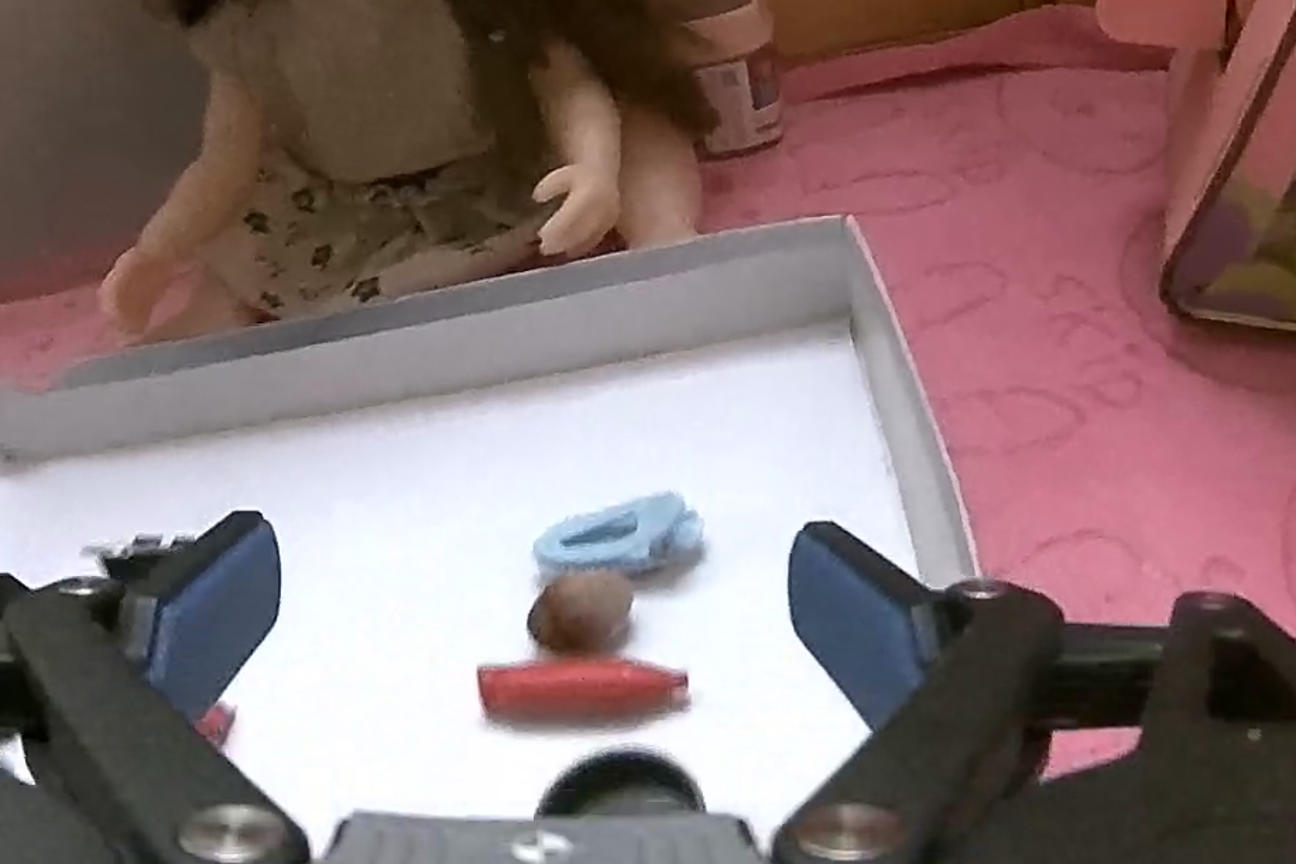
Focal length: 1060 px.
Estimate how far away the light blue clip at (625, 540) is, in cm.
24.3
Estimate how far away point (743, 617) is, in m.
0.222
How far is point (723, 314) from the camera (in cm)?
28.6
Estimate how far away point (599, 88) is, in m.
0.322
